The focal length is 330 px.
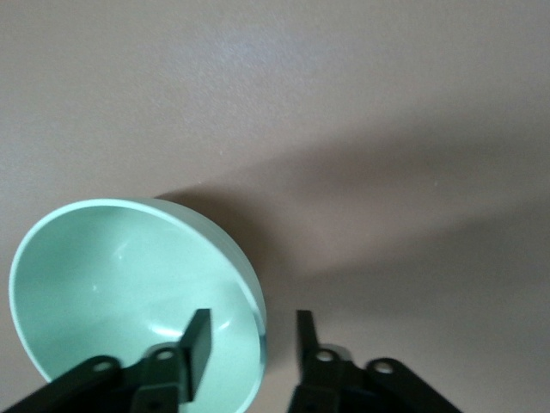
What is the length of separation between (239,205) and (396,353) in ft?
0.42

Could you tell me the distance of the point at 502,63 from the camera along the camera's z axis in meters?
0.15

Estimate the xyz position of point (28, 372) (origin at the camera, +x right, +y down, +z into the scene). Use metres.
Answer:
(-0.201, 0.133, 0.267)

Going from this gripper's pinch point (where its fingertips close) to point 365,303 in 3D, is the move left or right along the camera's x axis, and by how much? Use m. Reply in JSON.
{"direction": "right", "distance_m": 0.062}

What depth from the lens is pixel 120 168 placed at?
0.20 metres

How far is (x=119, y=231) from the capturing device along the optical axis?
202mm

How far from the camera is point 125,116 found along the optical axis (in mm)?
192

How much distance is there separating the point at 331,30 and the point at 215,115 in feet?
0.24

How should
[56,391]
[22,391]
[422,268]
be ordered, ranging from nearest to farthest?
1. [56,391]
2. [422,268]
3. [22,391]

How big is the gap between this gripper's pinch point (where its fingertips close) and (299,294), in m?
0.04

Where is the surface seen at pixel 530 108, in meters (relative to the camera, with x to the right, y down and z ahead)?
(0.117, -0.046, 0.151)

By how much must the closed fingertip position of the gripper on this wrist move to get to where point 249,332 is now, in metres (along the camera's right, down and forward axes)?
(-0.006, 0.016, 0.037)

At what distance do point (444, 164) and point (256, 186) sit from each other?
9.8 cm

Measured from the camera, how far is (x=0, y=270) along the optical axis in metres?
0.24

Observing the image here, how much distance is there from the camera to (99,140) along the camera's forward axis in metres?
0.20

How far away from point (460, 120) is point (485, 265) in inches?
3.04

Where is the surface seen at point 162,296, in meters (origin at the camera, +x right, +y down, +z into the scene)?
(-0.074, 0.058, 0.216)

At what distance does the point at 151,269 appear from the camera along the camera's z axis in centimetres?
21.2

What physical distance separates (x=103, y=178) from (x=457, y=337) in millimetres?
231

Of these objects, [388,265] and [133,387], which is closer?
[133,387]

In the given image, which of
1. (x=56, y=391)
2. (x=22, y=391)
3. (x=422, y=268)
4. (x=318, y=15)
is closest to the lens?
(x=56, y=391)

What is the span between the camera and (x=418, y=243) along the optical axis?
17.7 centimetres

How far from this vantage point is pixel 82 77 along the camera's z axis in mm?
191

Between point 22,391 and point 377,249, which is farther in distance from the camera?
point 22,391

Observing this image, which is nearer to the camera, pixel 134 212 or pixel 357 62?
pixel 357 62

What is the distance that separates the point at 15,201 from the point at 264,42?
0.20m

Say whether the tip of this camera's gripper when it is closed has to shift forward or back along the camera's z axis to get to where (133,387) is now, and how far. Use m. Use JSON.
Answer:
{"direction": "back", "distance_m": 0.057}
